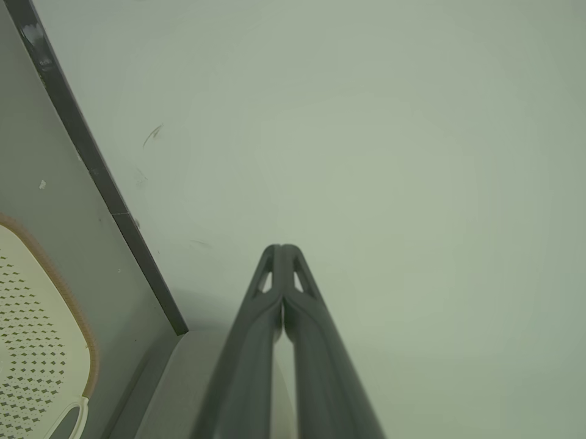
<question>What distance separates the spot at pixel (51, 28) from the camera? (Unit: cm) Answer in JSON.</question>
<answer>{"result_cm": 46.6}</answer>
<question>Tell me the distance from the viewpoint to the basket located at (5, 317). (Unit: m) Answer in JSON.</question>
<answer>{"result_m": 0.379}</answer>
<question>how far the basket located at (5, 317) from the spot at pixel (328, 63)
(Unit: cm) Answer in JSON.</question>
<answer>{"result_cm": 58.8}</answer>
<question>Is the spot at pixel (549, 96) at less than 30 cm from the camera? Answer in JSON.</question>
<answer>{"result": false}</answer>
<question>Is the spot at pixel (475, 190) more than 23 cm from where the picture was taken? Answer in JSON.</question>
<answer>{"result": true}</answer>
